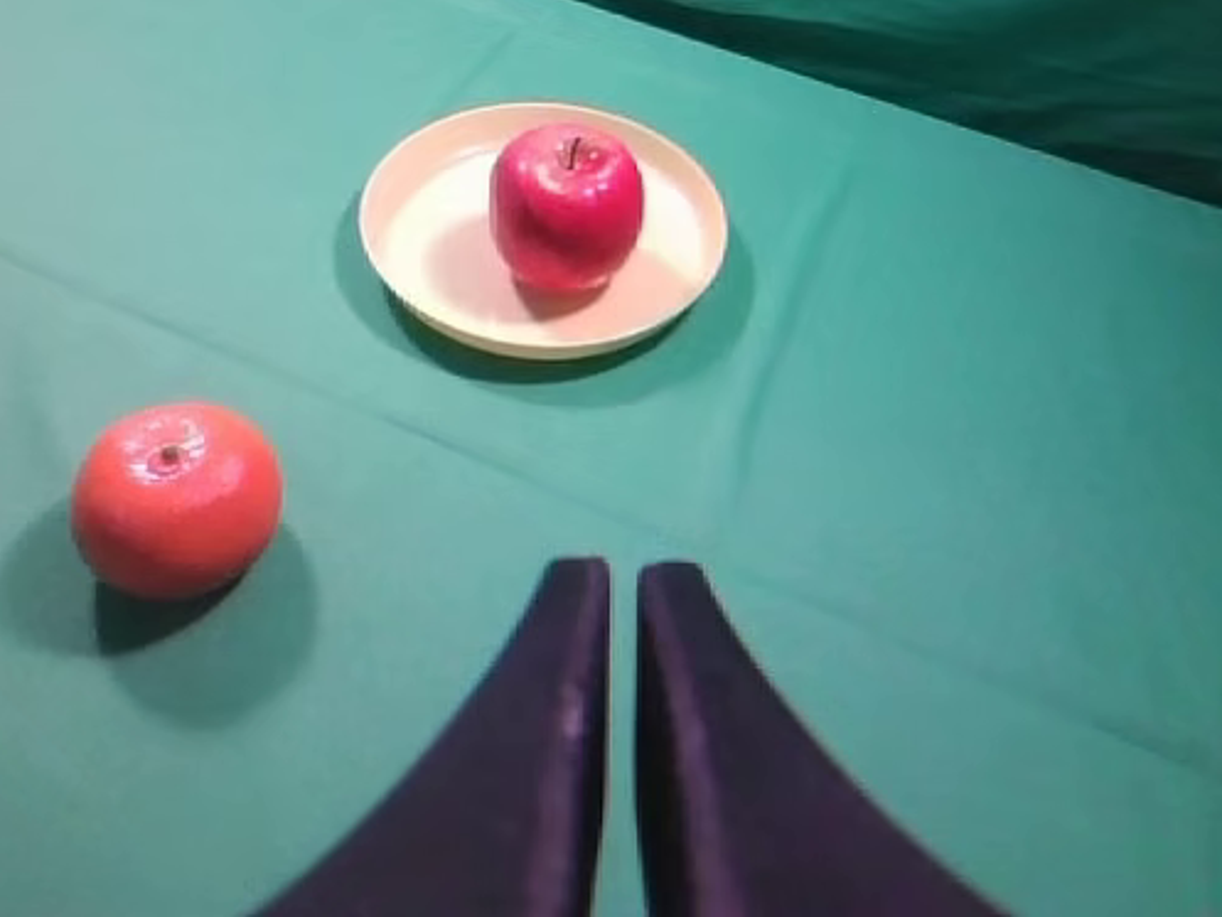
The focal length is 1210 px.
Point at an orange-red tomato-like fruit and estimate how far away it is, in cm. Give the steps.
Location: (173, 497)
Endpoints: (178, 404), (178, 601)
Span in the image = 601 - 404 = 197 px
Real span ≈ 7.3 cm
Depth = focal length × real span / span in the image = 1210 × 7.3 / 197 = 44.8 cm
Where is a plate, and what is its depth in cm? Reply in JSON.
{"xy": [424, 227], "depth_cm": 62.5}
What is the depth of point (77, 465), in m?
0.512
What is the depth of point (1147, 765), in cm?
45.9
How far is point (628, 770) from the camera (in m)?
0.441
